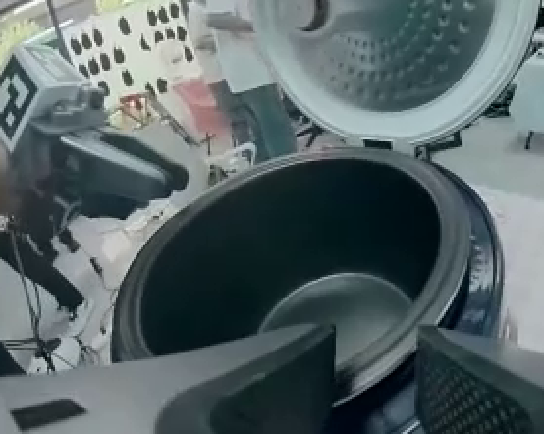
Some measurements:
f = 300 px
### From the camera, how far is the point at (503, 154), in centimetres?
approximately 162.4 cm

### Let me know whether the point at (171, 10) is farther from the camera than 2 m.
yes

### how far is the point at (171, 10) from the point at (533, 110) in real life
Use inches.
approximately 171.5 in

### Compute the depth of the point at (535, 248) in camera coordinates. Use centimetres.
approximately 30.7 cm

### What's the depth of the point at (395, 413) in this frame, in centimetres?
approximately 11.1 cm

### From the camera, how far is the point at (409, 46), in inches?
approximately 7.6 in

